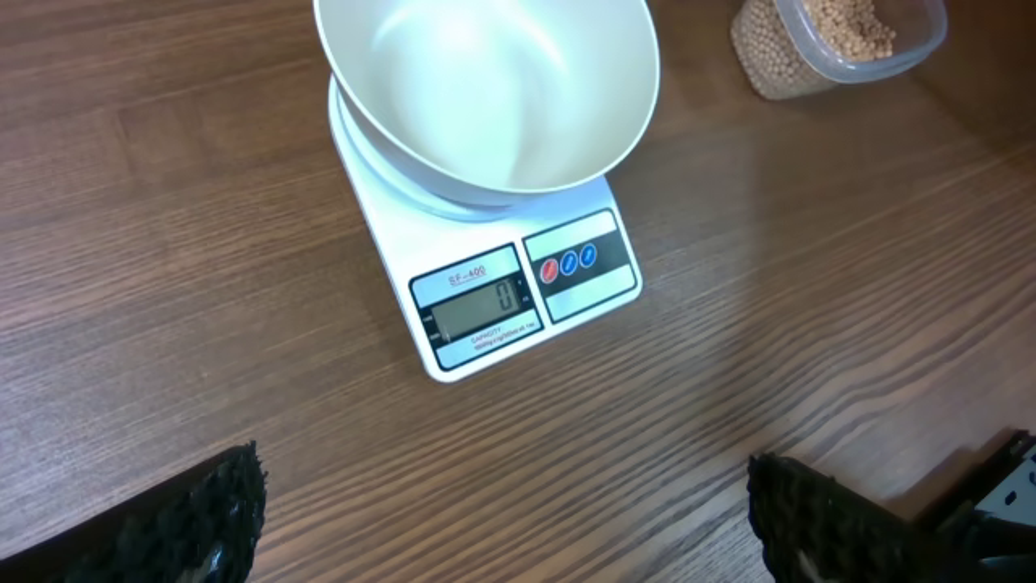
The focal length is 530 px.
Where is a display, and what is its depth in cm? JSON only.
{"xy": [473, 310], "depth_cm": 30.0}
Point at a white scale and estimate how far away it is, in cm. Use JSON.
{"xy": [505, 276], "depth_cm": 30.8}
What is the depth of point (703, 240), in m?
0.38
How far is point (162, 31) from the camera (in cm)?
29.0
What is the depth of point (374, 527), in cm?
27.9
